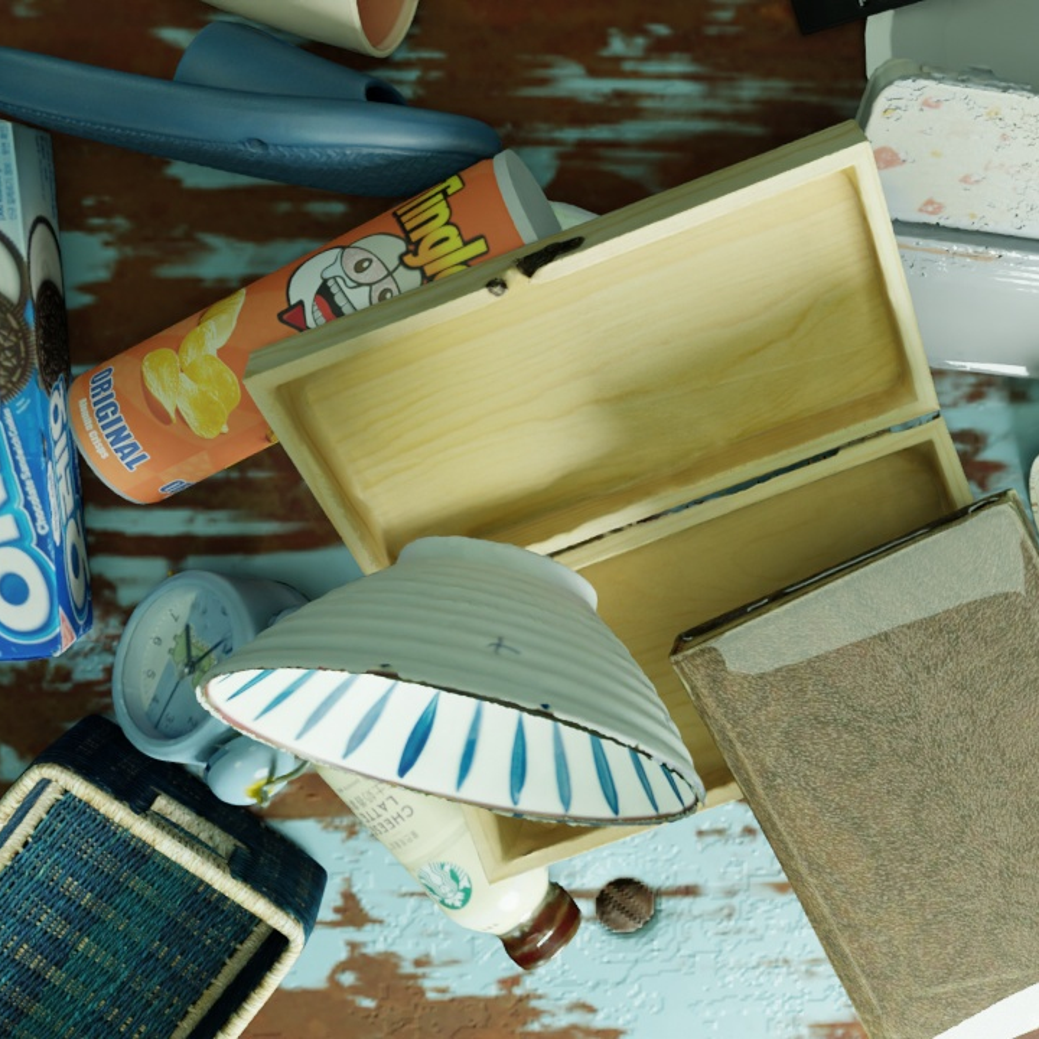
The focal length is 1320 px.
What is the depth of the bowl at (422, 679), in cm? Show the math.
Edge pixels: (210, 670), (701, 801)
Real size across the view ~ 18.1 cm
Size in pixels = sqrt((701 - 210)**2 + (801 - 670)**2) = 508 px
Depth = focal length * real size / size in pixels = 1320 * 18.1 / 508 = 47.0 cm
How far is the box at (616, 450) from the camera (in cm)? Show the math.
Edge pixels: (249, 393), (872, 147)
Real size across the view ~ 27.5 cm
Size in pixels = sqrt((872 - 249)**2 + (393 - 147)**2) = 670 px
Depth = focal length * real size / size in pixels = 1320 * 27.5 / 670 = 54.2 cm
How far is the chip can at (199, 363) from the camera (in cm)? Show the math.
Edge pixels: (83, 457), (551, 204)
Real size across the view ~ 22.1 cm
Size in pixels = sqrt((551 - 83)**2 + (457 - 204)**2) = 532 px
Depth = focal length * real size / size in pixels = 1320 * 22.1 / 532 = 54.8 cm
